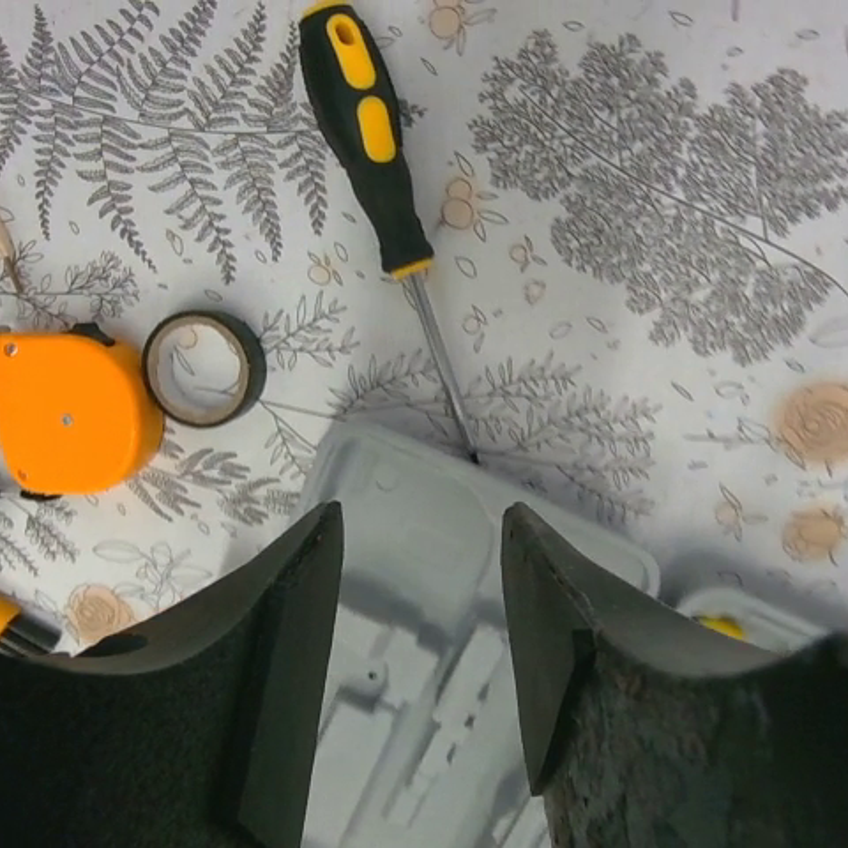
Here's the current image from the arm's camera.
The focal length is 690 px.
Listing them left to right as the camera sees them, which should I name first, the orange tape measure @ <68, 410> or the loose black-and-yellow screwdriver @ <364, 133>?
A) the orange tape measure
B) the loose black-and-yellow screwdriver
A)
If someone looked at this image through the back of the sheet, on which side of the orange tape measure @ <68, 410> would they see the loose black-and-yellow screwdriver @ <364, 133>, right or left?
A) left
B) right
A)
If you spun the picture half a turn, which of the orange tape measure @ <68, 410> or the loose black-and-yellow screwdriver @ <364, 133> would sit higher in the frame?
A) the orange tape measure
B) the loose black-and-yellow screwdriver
A)
